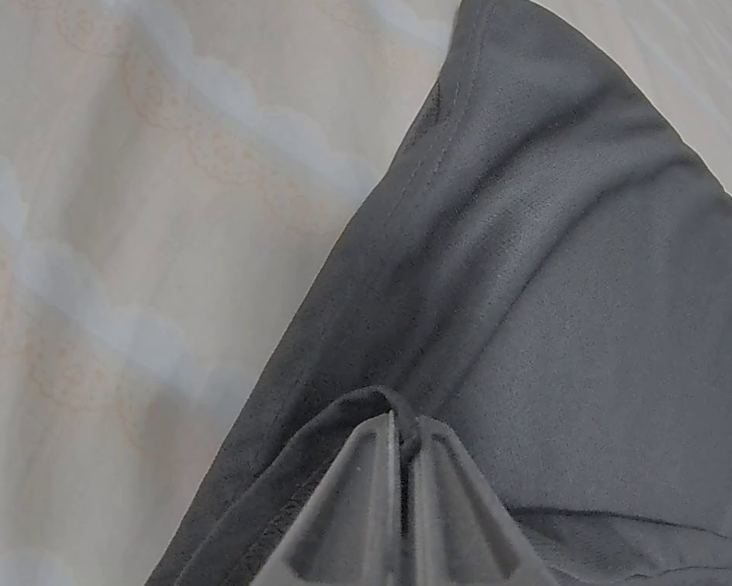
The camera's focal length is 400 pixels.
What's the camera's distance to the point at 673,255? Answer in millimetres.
It's about 172 millimetres away.
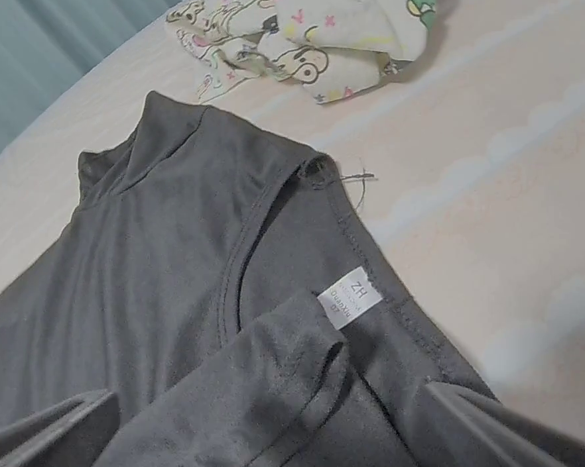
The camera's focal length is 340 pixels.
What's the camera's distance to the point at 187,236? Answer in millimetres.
It's about 207 millimetres away.
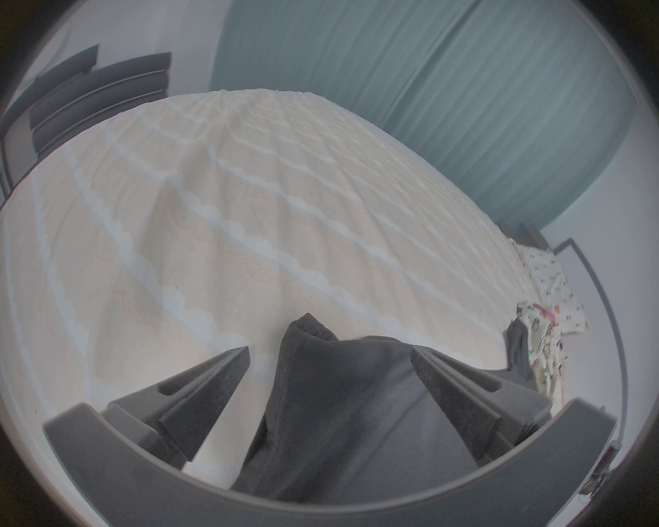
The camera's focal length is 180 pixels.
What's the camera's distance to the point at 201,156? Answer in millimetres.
It's about 172 millimetres away.
